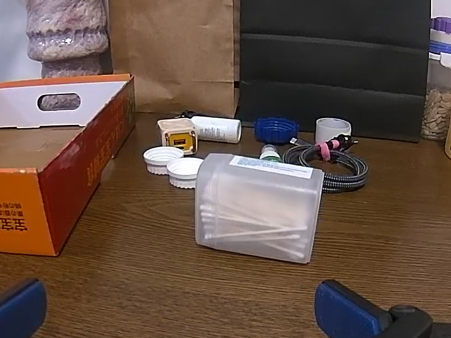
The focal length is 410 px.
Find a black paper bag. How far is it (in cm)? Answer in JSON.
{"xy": [334, 18], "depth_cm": 47.1}
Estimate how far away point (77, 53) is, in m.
0.589
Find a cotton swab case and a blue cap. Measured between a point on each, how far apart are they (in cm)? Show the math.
Cotton swab case: pixel (259, 209), depth ≈ 27.4 cm
Blue cap: pixel (274, 129), depth ≈ 50.6 cm
Difference in the image plane ≈ 10.7 cm
Depth difference = 50.6 − 27.4 = 23.2 cm
Total distance = √(difference in the image plane² + depth difference²) = √(10.7² + 23.2²) = 25.5 cm
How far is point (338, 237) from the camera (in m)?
0.311
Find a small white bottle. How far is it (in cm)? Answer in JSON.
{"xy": [217, 129], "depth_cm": 49.2}
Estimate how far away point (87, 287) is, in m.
0.266
